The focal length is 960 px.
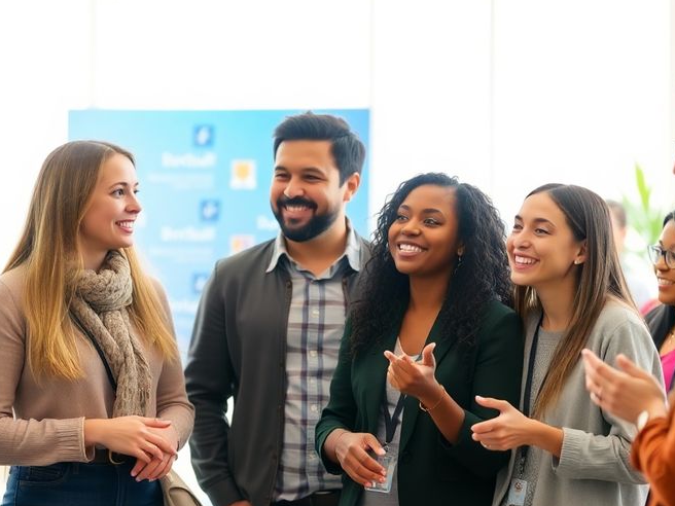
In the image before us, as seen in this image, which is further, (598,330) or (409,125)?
(409,125)

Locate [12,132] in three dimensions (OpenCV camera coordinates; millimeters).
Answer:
(-2411, -898, 7033)

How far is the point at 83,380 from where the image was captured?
8.26 feet

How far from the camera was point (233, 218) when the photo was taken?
234 inches

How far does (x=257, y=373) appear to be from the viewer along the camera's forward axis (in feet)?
9.79

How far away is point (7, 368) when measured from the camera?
2465mm

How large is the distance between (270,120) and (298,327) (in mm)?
3098

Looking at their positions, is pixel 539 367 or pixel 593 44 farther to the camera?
pixel 593 44

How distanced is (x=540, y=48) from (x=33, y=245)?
4.76 metres

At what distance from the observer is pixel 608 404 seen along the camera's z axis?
1802mm

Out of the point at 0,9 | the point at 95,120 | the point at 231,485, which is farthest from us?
the point at 0,9

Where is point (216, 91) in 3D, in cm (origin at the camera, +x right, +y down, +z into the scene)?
(-87, -117, 689)

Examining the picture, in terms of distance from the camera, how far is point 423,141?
648 cm

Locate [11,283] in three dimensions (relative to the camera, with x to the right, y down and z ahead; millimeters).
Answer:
(-871, 81, 2534)

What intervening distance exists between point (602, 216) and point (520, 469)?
72 cm

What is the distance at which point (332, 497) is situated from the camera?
284cm

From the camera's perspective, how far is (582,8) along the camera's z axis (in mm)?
6636

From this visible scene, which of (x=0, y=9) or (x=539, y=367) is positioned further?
(x=0, y=9)

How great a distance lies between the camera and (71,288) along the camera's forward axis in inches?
102

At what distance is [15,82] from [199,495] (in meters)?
3.37

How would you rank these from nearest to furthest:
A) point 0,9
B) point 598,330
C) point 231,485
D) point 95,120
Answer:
1. point 598,330
2. point 231,485
3. point 95,120
4. point 0,9

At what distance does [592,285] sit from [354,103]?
14.4ft

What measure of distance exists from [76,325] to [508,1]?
486 centimetres
